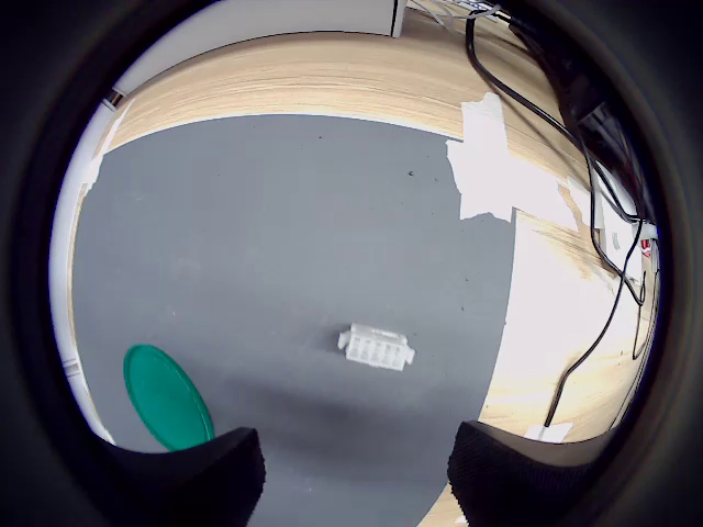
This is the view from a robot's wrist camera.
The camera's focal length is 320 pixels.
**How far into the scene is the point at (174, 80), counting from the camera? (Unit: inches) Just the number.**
6.0

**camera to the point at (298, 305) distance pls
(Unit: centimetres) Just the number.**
14.0

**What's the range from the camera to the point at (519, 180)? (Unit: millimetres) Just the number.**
141

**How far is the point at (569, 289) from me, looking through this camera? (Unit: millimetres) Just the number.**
137

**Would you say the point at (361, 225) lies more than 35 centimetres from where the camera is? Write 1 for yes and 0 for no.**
0

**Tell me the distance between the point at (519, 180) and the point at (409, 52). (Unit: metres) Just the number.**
0.114

